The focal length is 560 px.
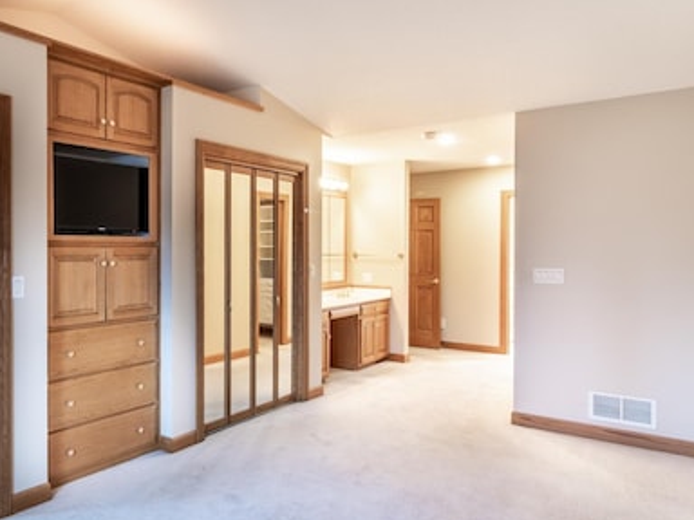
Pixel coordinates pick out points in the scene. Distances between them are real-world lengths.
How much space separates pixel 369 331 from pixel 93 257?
392 cm

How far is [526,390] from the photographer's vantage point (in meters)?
4.65

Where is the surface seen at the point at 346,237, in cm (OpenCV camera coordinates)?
(-4, -30, 752)

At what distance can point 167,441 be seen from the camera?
370 cm

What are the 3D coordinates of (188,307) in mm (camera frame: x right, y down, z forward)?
(-1113, 336, 3827)

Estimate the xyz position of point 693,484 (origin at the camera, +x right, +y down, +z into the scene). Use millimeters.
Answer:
(2035, 1345, 3644)

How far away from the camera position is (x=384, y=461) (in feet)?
12.3

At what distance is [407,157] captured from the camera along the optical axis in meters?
6.97

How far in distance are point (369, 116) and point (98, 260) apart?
267cm

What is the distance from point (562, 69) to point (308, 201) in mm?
2198

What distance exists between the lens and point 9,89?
2738 millimetres

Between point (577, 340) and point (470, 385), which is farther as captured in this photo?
point (470, 385)

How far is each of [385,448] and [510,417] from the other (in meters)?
1.34

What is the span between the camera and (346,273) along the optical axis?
24.7ft

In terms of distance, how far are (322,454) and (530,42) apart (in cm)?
298

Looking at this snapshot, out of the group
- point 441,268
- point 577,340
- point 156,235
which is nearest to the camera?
point 156,235

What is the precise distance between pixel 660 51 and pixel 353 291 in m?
4.18

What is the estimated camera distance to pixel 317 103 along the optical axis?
15.5 feet

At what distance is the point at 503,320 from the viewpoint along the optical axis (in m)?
7.71

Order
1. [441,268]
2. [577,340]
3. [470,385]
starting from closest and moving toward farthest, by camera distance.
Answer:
[577,340] < [470,385] < [441,268]

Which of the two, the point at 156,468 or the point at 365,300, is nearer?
the point at 156,468

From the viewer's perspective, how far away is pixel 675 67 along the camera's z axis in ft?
12.8

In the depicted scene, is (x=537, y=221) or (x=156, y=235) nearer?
(x=156, y=235)
